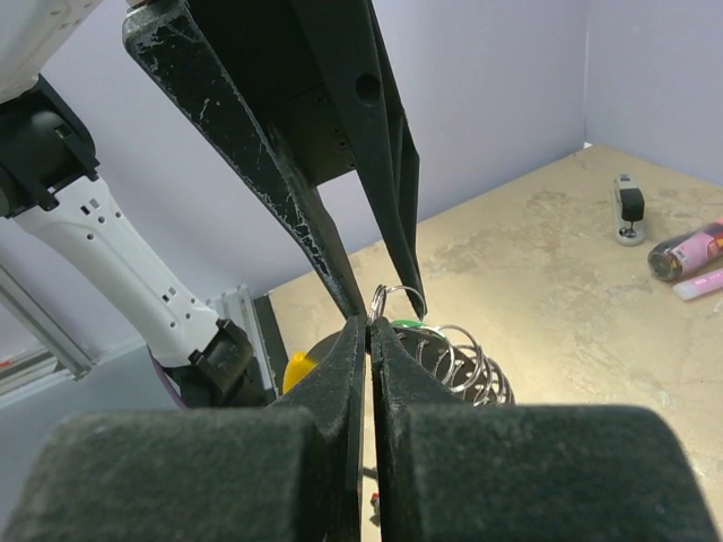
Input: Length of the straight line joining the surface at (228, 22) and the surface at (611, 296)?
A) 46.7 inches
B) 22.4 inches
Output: B
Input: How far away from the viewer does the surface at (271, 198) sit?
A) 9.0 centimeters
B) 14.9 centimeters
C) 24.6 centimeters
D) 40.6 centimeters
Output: B
